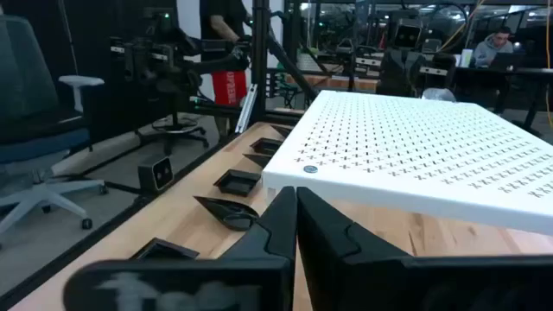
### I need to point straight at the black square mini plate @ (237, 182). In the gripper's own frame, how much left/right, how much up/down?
Left by 73mm and down by 149mm.

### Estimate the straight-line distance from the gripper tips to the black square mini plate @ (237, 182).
359mm.

